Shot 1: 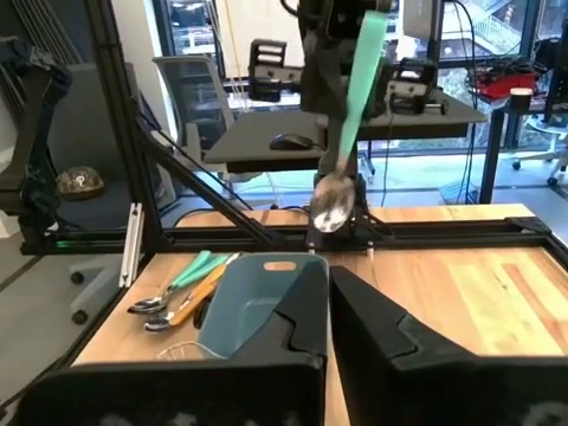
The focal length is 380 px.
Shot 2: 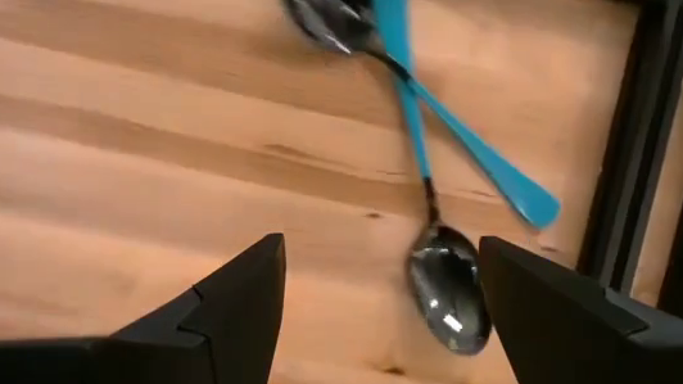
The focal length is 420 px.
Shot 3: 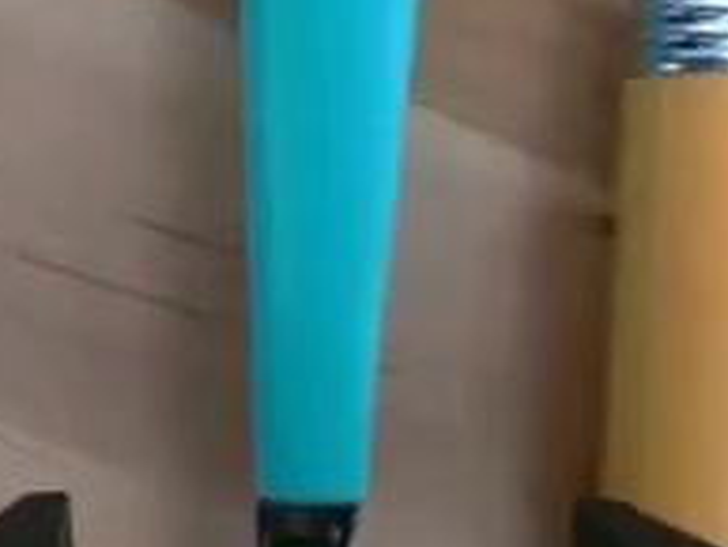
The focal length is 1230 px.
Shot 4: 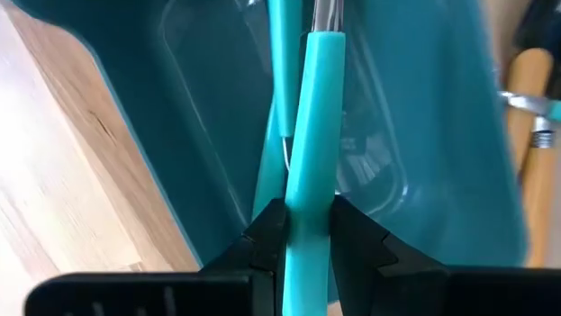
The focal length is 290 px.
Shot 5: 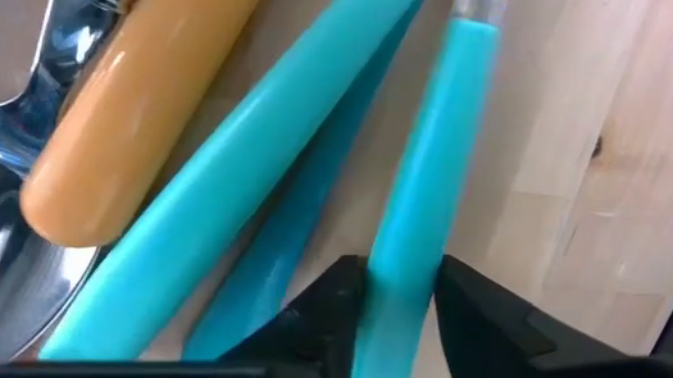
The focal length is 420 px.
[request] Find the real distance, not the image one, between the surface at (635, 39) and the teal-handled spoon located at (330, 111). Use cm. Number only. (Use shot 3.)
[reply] 3.7
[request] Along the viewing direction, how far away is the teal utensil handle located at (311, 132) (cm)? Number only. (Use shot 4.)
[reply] 9.1
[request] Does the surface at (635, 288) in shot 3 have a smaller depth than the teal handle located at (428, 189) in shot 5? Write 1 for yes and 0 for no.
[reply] 0
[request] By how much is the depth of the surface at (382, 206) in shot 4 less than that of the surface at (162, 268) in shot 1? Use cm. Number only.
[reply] 52.9
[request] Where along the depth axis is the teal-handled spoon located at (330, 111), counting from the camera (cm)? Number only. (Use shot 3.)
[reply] 9.7
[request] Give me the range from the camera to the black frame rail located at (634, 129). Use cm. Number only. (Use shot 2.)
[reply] 22.1
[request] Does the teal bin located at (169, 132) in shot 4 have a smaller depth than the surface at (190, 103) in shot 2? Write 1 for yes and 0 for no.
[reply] 1
